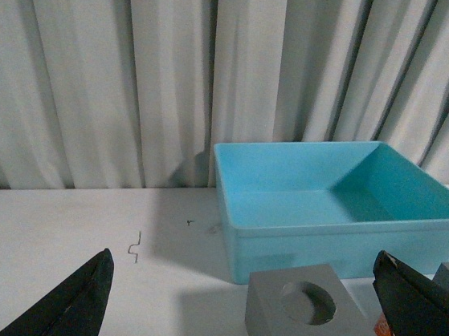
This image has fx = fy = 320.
**Question:** In this wrist-cam shot, is the round-recess cube at [304, 321] right of the fingers?
**Answer:** yes

**Question:** In image space from the wrist cam, does the gripper go up or down toward the round-recess cube at [304, 321]?
**Answer:** down

**Question:** How far forward, along the gripper's axis, is the round-recess cube at [304, 321] from the tips of the jaws, in cm?
**Answer:** 11.2 cm

